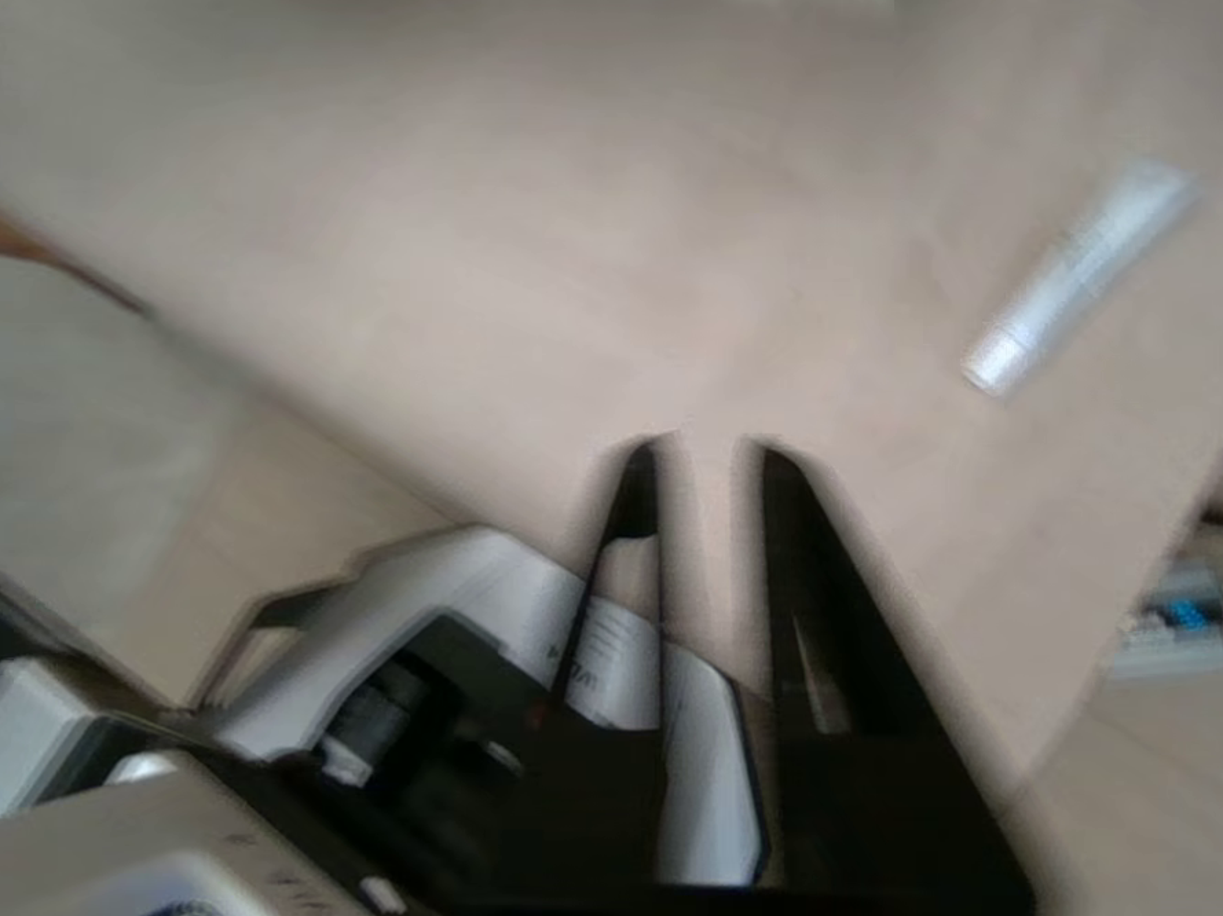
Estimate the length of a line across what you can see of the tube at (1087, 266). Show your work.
True size ≈ 7.6 cm
Edge pixels: (981, 388), (1174, 167)
Size in pixels = sqrt((1174 - 981)^2 + (388 - 167)^2) = 293 px
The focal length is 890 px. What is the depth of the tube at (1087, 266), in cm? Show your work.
Distance from the camera = focal length * true size / size in pixels = 890 * 7.6 / 293 = 23.1 cm
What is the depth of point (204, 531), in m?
1.19
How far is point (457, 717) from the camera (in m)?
0.80
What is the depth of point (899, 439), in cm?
23.6
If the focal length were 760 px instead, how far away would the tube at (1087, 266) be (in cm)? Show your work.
Distance from the camera = focal length * true size / size in pixels = 760 * 7.6 / 293 = 19.7 cm
